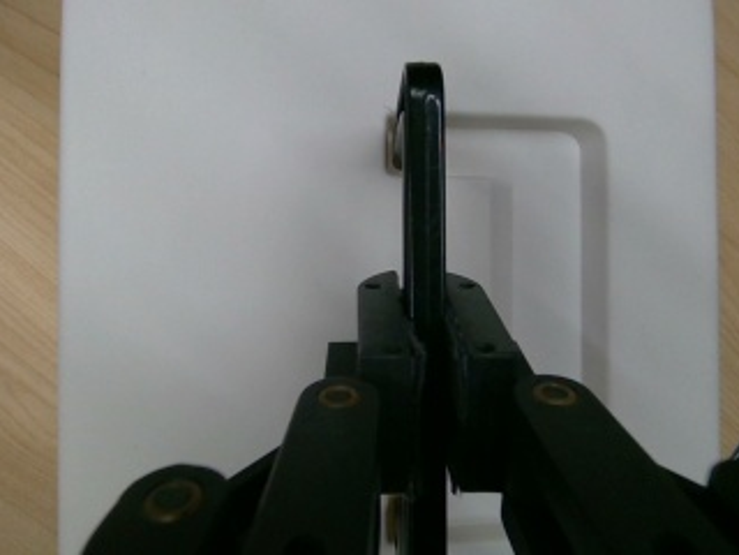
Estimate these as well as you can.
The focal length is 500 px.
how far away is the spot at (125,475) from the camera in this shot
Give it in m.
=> The camera sees the spot at (125,475) at a depth of 0.171 m.
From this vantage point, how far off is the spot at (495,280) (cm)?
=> In this image, the depth of the spot at (495,280) is roughly 19.3 cm.
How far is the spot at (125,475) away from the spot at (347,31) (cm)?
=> The spot at (125,475) and the spot at (347,31) sit about 17.2 cm from each other.
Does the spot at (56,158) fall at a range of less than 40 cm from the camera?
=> Yes.
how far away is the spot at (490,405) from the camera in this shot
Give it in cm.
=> In camera coordinates, the spot at (490,405) has a depth of 7.6 cm.
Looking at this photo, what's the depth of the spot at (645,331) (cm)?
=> The estimated depth of the spot at (645,331) from the camera is 19.5 cm.
